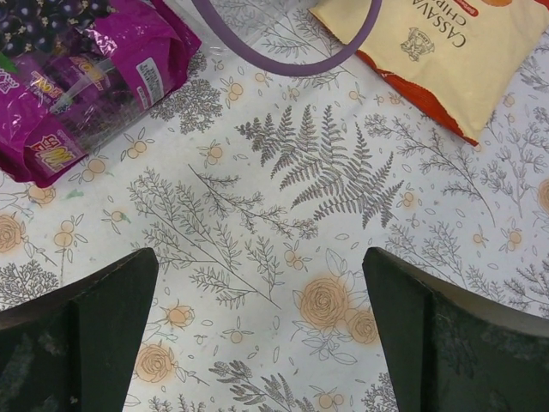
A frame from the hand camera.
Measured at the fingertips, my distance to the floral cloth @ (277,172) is 17.7 cm.
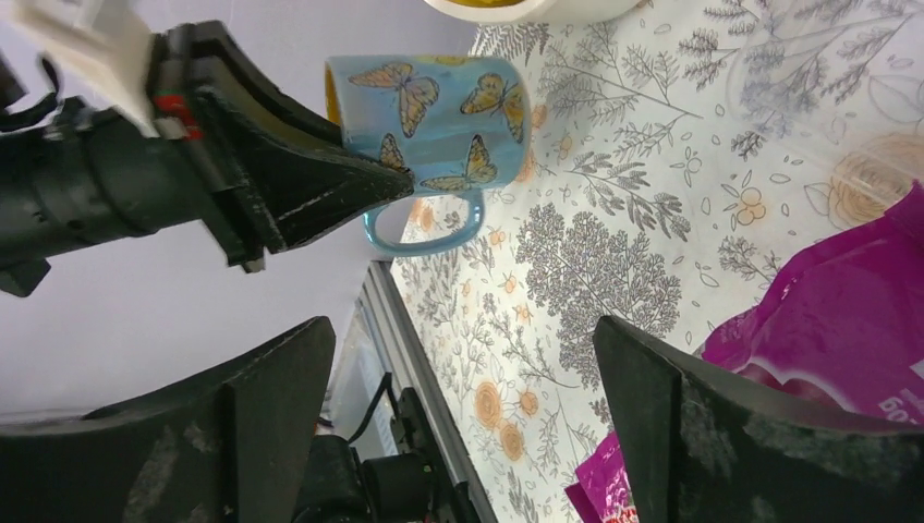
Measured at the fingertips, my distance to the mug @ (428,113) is 14.7 cm.
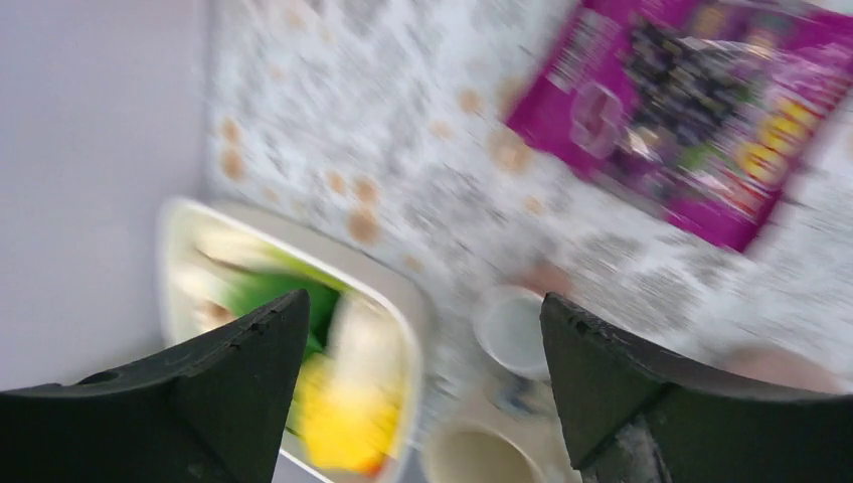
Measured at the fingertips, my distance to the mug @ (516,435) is 19.3 cm.
